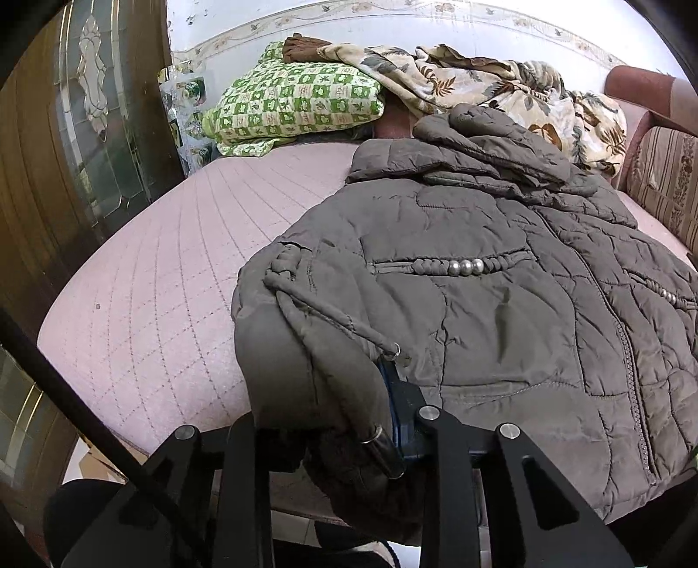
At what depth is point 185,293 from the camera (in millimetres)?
226

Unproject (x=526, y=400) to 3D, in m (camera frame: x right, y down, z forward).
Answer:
(0.085, 0.051, 0.100)

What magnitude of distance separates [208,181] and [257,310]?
61.7 centimetres

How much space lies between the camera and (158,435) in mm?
131

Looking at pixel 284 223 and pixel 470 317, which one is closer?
pixel 470 317

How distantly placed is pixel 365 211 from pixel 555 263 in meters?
0.17

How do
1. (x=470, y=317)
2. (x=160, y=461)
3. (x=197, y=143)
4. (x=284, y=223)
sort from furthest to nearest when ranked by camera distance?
(x=197, y=143), (x=284, y=223), (x=470, y=317), (x=160, y=461)

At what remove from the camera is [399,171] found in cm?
31.8

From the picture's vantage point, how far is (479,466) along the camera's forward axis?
2.52 inches

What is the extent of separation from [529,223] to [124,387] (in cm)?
40.8

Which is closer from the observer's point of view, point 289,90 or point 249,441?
point 249,441

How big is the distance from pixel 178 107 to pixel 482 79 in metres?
1.05

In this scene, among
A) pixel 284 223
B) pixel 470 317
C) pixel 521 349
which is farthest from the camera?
pixel 284 223

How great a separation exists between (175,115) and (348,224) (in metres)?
1.02

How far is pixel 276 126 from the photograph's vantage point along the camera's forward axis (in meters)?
0.61

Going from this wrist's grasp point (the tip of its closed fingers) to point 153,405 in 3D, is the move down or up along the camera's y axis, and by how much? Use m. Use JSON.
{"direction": "down", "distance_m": 0.047}

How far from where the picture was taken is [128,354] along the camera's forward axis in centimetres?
17.6

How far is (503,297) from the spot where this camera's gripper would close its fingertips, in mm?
106

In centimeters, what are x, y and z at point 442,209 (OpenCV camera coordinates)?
(9.3, -8.0, 24.5)

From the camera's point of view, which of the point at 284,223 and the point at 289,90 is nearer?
the point at 284,223

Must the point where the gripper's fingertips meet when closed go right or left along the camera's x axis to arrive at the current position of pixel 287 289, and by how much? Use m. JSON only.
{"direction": "left", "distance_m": 0.021}

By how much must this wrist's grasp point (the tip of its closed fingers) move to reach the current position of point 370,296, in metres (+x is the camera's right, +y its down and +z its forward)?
(0.013, -0.032, 0.019)

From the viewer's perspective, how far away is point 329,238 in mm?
200

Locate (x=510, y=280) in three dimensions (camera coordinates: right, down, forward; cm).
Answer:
(11.2, -0.8, 16.3)

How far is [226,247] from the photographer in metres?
0.28

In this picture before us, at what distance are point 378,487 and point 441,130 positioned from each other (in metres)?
0.41

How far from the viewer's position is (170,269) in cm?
26.2
